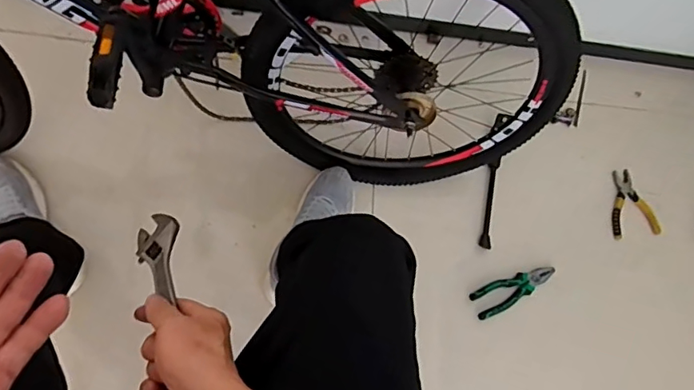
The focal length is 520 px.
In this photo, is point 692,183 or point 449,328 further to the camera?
point 692,183

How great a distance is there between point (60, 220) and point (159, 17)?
1.958ft

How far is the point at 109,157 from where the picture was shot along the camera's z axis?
1118 millimetres

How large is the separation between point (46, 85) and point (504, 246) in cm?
99.3

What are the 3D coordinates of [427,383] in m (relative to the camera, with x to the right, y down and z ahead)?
(0.152, 0.357, 0.990)

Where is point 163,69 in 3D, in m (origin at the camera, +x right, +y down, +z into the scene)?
(-0.260, -0.177, 0.741)

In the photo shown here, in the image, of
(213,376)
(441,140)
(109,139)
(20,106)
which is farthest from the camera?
(109,139)

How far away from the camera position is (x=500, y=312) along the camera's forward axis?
40.15 inches

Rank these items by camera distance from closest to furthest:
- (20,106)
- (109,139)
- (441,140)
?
(20,106), (441,140), (109,139)

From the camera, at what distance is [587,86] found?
1191 mm

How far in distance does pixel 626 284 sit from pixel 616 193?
0.631 feet

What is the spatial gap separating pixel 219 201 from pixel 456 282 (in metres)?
0.574

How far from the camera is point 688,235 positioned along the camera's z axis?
110.5 cm

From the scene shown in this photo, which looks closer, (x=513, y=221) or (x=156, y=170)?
(x=513, y=221)

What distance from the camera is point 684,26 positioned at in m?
1.164

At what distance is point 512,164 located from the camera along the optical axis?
1.098m

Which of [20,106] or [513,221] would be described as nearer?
[20,106]

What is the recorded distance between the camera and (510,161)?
43.30 inches

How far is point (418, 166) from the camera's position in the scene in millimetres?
1037

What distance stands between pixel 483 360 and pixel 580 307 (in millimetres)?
223

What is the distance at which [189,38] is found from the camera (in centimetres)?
78.2

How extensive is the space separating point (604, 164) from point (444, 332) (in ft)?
1.661

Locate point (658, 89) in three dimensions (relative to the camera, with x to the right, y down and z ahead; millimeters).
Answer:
(716, -244, 1202)
